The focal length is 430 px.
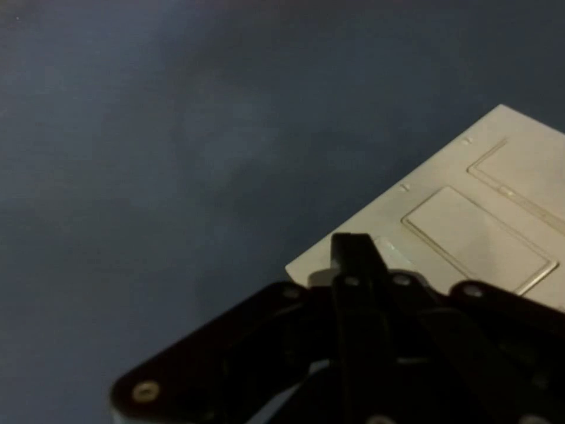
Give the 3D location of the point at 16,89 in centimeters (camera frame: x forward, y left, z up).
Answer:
(54.9, 34.1, 15.8)

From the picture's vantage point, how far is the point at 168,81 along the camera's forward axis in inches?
16.46

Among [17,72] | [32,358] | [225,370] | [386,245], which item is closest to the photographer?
[225,370]

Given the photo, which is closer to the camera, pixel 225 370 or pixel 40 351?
pixel 225 370

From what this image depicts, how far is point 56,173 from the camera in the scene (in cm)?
39.8

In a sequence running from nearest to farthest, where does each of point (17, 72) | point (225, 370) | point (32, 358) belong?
point (225, 370), point (32, 358), point (17, 72)

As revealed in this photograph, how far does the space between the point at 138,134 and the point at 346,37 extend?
198 mm

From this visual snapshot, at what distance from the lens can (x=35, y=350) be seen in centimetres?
28.4

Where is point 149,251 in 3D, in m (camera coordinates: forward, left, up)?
(0.298, 0.093, -0.027)

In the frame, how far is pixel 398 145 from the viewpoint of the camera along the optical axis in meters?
0.273

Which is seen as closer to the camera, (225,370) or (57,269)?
(225,370)

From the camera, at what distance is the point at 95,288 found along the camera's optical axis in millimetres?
297

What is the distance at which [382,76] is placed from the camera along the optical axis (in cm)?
31.4

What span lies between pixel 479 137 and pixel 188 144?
21.4 centimetres

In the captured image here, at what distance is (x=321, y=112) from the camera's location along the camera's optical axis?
314 mm

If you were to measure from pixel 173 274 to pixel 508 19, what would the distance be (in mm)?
286

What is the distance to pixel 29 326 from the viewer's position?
11.76 inches

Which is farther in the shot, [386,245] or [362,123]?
[362,123]

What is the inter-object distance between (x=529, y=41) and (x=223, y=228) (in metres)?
0.233

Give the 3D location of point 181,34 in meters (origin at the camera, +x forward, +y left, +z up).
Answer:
(0.464, 0.109, 0.191)

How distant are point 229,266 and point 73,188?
0.192m

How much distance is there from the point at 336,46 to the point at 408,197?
0.171 m

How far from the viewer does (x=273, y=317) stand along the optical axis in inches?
4.26
